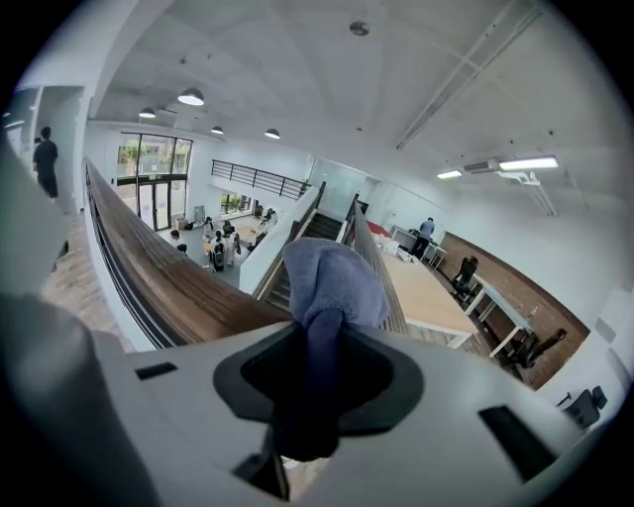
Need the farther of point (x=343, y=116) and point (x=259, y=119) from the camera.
That's point (x=259, y=119).
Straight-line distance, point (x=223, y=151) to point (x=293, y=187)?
My estimate is 15.2 ft.
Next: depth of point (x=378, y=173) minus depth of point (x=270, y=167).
Close to -3.8 ft.
